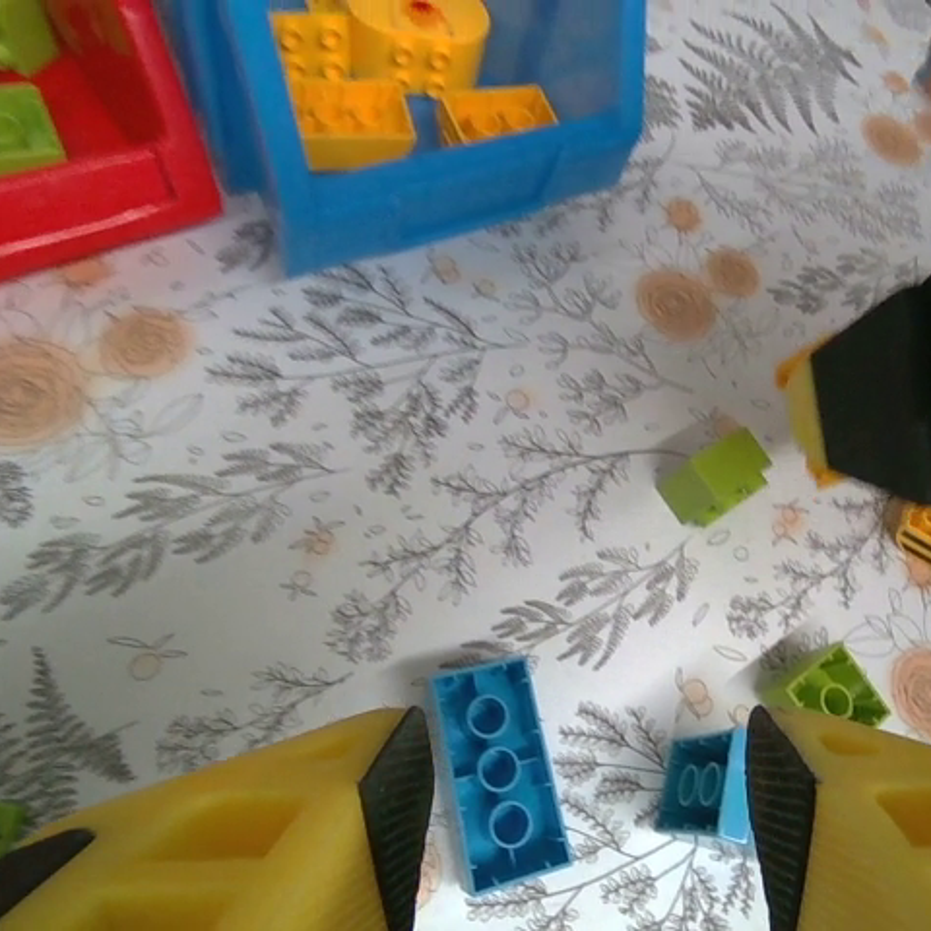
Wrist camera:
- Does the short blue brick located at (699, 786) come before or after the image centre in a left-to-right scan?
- After.
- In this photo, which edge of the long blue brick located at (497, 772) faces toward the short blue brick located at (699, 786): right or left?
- Right.
